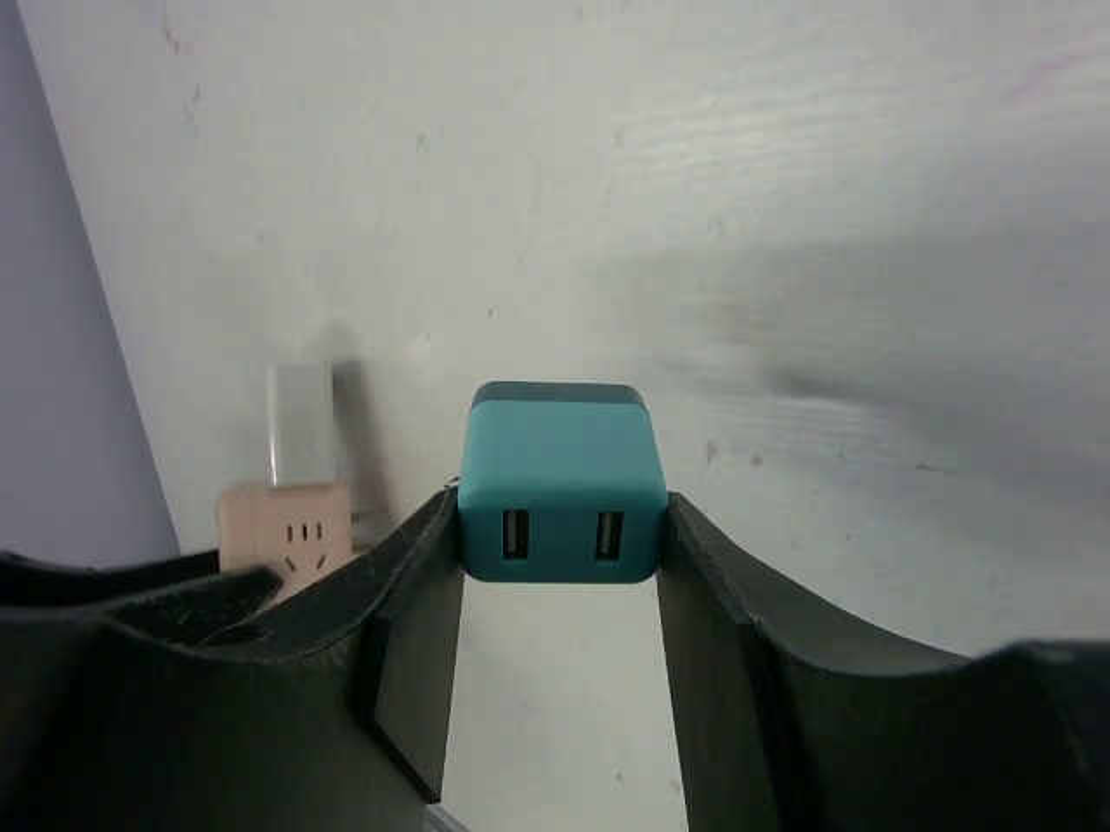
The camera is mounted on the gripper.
**Question:** From the camera's view, does the beige socket block at column 290, row 529 sit to the right or to the left of the teal USB plug?
**Answer:** left

**Question:** So the gripper opens to 20 millimeters. Is the teal USB plug too wide for it? Reply YES or NO.
**Answer:** YES.

**Question:** does moving the beige socket block at column 290, row 529 to the teal USB plug mean bringing it closer to the camera or farther from the camera?
**Answer:** closer

